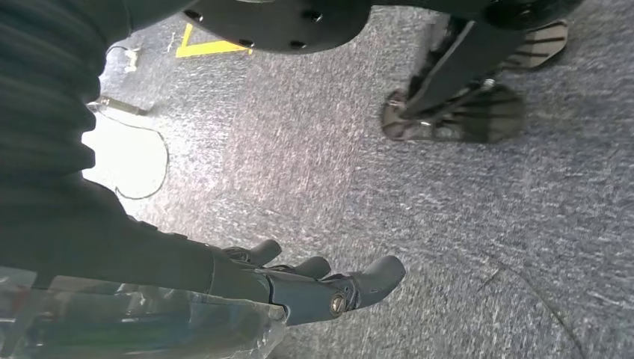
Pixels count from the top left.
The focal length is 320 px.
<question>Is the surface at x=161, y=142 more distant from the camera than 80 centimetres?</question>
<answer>yes</answer>
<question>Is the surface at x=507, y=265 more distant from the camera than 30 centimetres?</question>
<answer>yes</answer>
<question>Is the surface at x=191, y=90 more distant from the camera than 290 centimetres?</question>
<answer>no</answer>
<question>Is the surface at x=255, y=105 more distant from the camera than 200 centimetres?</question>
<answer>no</answer>
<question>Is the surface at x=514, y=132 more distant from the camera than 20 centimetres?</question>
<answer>yes</answer>
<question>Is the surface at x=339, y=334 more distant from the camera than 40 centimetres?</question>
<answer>yes</answer>
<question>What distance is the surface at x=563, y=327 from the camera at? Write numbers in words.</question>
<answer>forty-five centimetres</answer>
